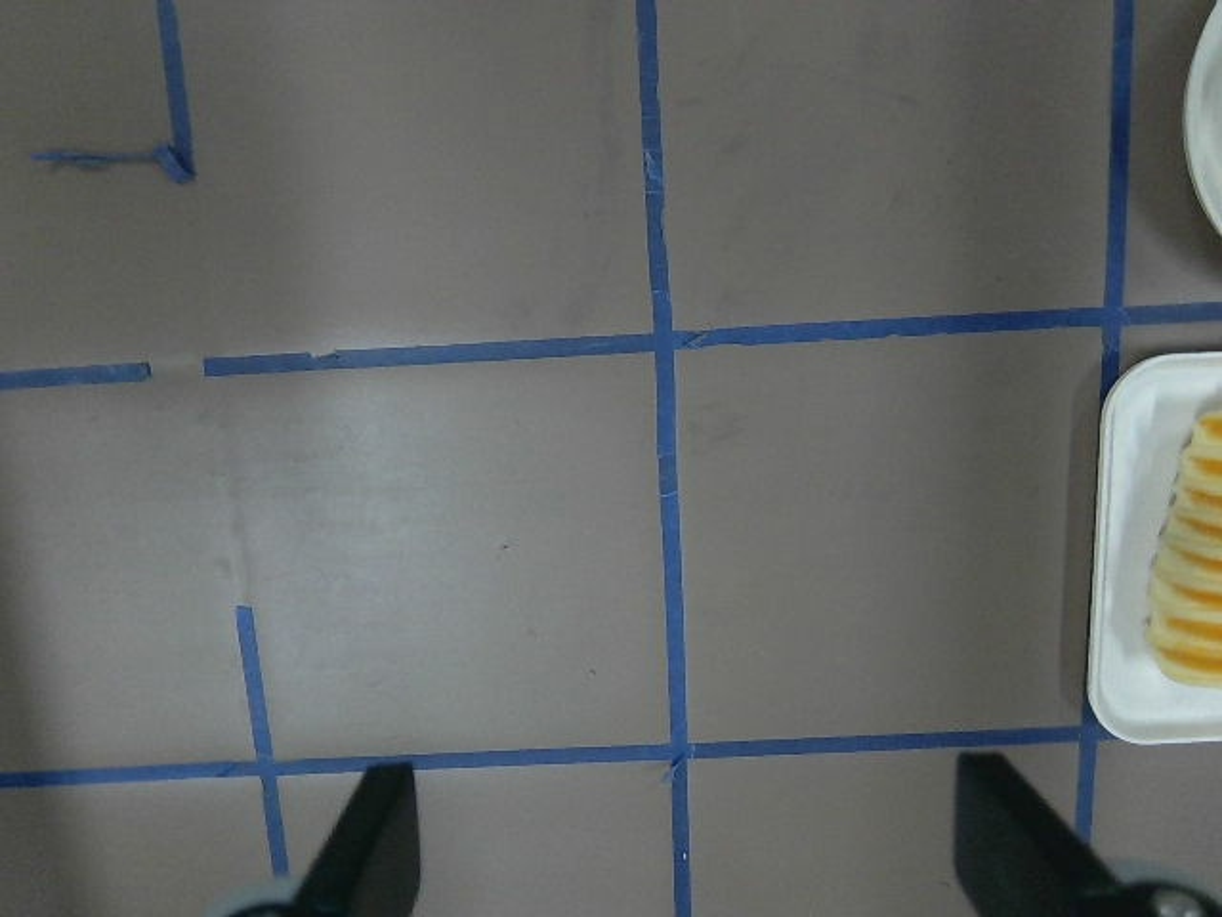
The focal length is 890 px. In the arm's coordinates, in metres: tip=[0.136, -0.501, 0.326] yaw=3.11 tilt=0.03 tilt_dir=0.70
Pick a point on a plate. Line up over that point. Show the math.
Plate: pixel (1152, 409)
Going straight down, the gripper lands at: (651, 485)
Offset right in the picture: about 0.268 m
Offset up in the picture: about 0.036 m
Picture right, in the arm's axes = (cos(yaw), sin(yaw)) = (cos(3.11), sin(3.11)) = (-1.000, 0.032)
Picture up, in the arm's axes = (-sin(yaw), cos(yaw)) = (-0.032, -1.000)
Move = offset right * picture right + offset up * picture up = 0.268 * (-1.000, 0.032) + 0.036 * (-0.032, -1.000) = (-0.269, -0.027) m
Goal = tip + move = (0.136, -0.501) + (-0.269, -0.027) = (-0.133, -0.528) m
Distance to move = sqrt((-0.269)^2 + (-0.027)^2) = 0.270 m
Lined up already (within 0.02 m)? 0.270 >= 0.02, so no
